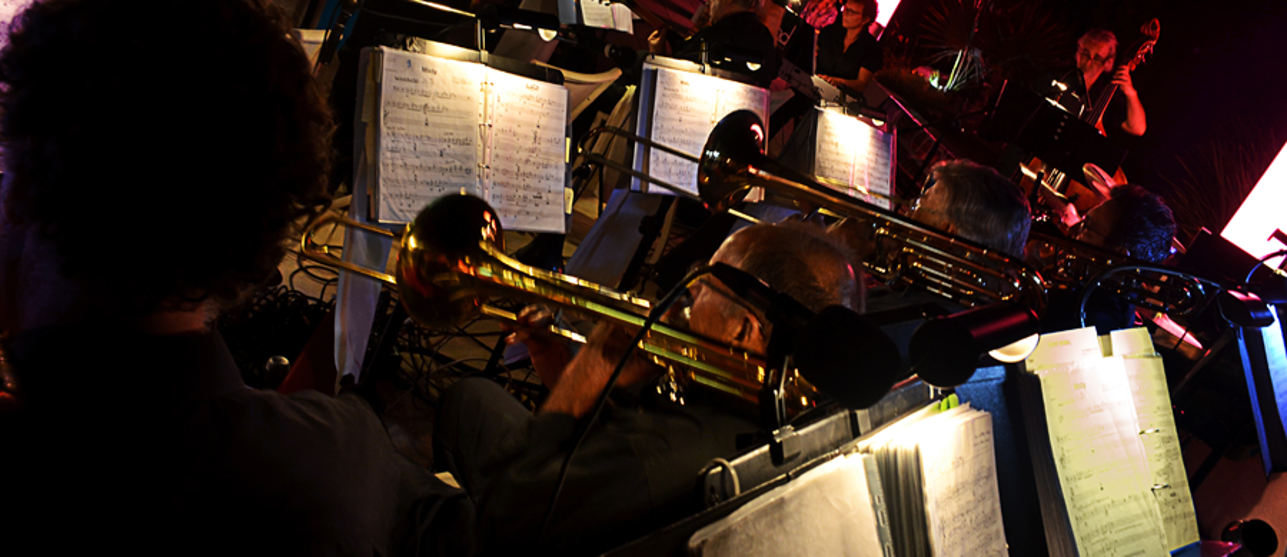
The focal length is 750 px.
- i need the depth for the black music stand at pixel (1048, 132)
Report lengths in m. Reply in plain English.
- Approximately 2.53 m.
